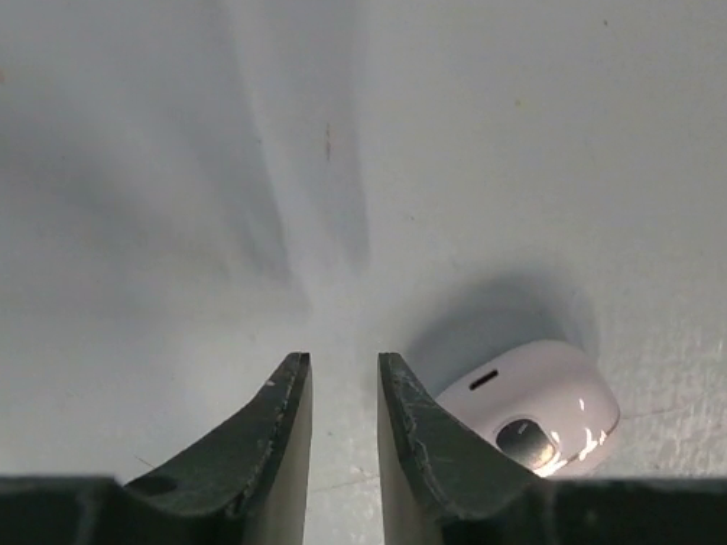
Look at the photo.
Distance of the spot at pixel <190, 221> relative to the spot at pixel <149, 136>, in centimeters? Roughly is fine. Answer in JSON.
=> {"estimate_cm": 2}
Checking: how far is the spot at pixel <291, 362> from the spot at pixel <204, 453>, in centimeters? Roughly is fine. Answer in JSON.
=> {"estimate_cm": 5}
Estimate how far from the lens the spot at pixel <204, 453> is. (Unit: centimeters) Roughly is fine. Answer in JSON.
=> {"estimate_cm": 9}
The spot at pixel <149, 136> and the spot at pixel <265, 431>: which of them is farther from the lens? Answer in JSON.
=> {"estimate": "spot at pixel <149, 136>"}
